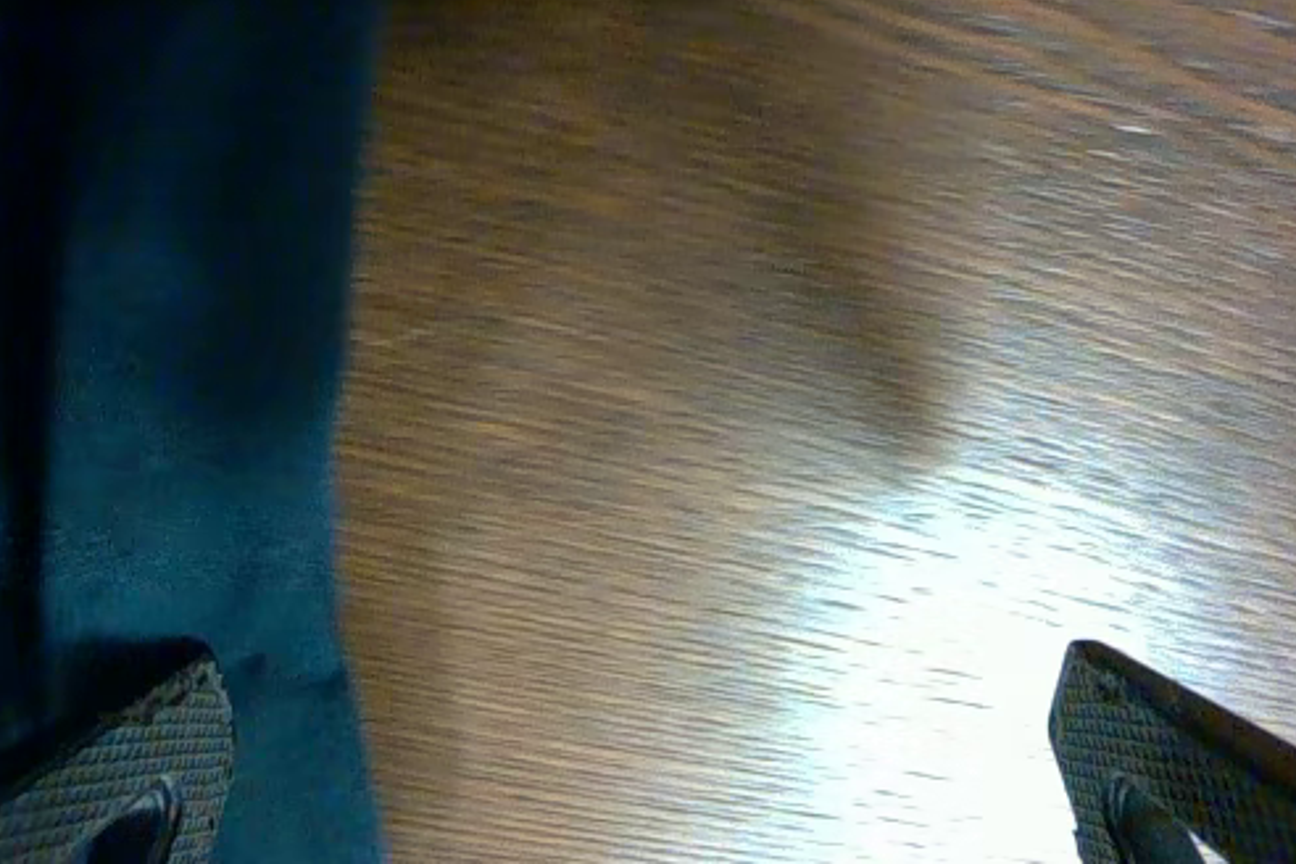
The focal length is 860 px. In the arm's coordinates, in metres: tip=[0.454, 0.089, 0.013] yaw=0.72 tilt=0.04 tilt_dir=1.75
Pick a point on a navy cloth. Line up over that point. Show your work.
Navy cloth: pixel (85, 90)
Spot straight below the gripper: (639, 569)
Offset right in the picture ≈ -0.058 m
Offset up in the picture ≈ 0.061 m
Picture right, in the arm's axes = (cos(yaw), sin(yaw)) = (cos(0.72), sin(0.72)) = (0.752, 0.659)
Picture up, in the arm's axes = (-sin(yaw), cos(yaw)) = (-0.659, 0.752)
Move = offset right × picture right + offset up × picture up = -0.058 × (0.752, 0.659) + 0.061 × (-0.659, 0.752) = (-0.084, 0.008) m
Goal = tip + move = (0.454, 0.089) + (-0.084, 0.008) = (0.370, 0.097) m
Distance to move = √((-0.084)² + 0.008²) = 0.084 m
Lined up before moving (within 0.02 m)? 0.084 ≥ 0.02, so no
